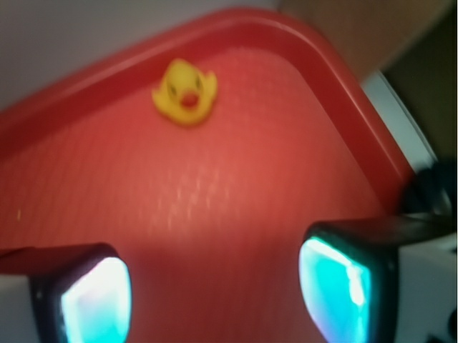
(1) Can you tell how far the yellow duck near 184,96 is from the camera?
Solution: Maybe 11.8 centimetres.
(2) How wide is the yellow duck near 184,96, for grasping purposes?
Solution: 3.0 centimetres or so.
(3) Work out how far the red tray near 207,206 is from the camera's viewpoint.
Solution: I'd say 12.8 centimetres.
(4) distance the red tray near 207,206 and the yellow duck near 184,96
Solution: approx 5.9 centimetres
